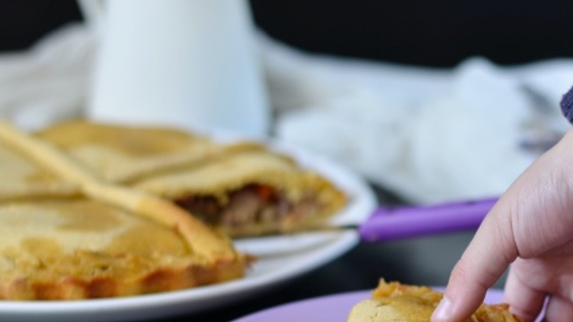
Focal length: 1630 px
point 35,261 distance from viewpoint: 731 mm
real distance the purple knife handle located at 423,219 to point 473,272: 155 mm
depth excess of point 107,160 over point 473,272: 286 mm
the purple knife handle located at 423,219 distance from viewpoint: 776 mm
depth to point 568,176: 623 mm
